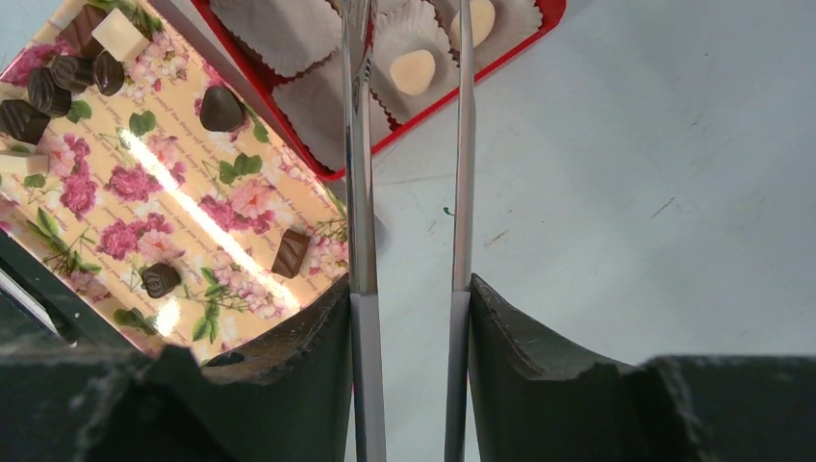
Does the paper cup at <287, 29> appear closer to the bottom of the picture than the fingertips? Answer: No
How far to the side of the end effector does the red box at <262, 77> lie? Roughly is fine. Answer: Left: 0.11 metres
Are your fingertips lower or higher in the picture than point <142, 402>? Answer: Higher
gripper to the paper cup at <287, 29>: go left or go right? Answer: Left
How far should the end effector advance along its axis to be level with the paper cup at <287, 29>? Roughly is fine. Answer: Approximately 0.24 metres
